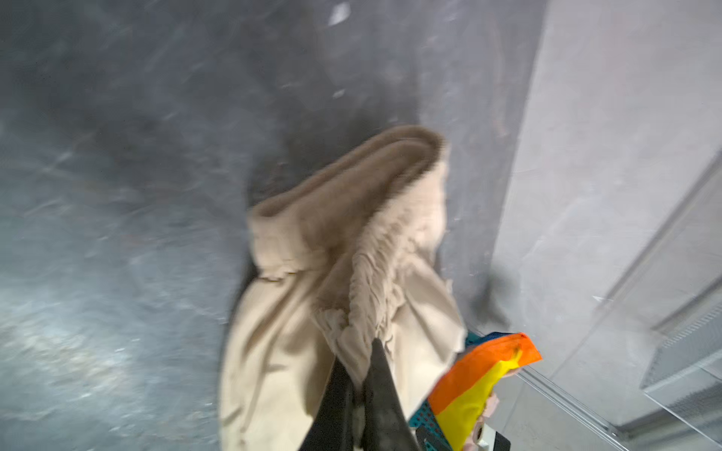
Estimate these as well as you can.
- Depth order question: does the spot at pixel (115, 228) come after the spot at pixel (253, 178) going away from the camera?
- no
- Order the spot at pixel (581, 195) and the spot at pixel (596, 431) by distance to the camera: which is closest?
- the spot at pixel (581, 195)
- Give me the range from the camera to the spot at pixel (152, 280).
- 4.2 inches
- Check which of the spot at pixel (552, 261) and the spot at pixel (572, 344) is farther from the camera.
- the spot at pixel (572, 344)
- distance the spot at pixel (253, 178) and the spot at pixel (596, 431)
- 43.0 inches
